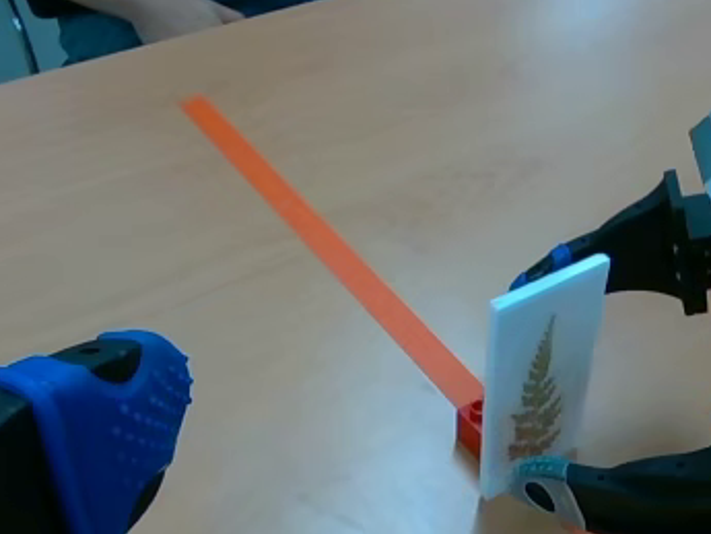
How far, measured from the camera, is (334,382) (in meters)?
0.40

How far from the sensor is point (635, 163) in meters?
0.54

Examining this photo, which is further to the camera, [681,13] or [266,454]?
[681,13]

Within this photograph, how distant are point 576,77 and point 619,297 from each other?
0.808 feet

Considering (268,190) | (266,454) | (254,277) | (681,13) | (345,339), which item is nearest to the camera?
(266,454)

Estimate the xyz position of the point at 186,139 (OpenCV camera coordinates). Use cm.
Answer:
(-11.2, -8.5, 56.6)

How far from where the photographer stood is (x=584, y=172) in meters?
0.53

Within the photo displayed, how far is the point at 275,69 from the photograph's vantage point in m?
0.64

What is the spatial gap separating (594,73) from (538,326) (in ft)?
1.38

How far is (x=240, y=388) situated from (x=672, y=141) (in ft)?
1.16

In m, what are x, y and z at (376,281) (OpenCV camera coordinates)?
(0.012, 0.009, 0.458)

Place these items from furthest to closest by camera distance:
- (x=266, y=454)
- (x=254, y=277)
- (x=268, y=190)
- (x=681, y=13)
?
(x=681, y=13) → (x=268, y=190) → (x=254, y=277) → (x=266, y=454)

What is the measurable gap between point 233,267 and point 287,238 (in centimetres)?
3.8

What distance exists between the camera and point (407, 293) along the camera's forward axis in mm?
451

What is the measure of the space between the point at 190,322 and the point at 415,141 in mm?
212

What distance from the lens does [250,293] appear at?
0.45m

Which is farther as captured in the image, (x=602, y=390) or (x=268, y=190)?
(x=268, y=190)

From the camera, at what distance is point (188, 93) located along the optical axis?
60.9 cm

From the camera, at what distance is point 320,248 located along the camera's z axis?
1.574 ft

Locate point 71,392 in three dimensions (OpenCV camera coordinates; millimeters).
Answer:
(-32, 14, 93)

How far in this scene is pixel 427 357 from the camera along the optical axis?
414mm

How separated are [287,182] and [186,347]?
0.15 meters

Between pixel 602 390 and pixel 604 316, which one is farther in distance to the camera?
pixel 604 316
